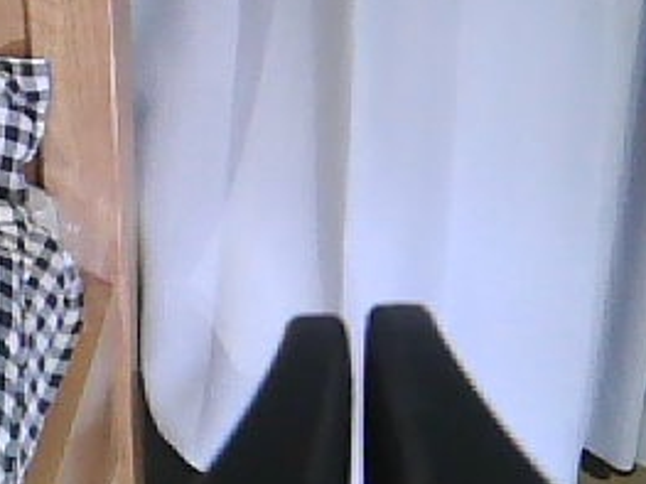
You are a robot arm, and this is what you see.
- depth at pixel (168,362) (inches): 41.9
- less depth (pixel (615,482) vs pixel (502,278)): pixel (502,278)
- distance between pixel (168,362) and pixel (502,278) (inches): 11.6
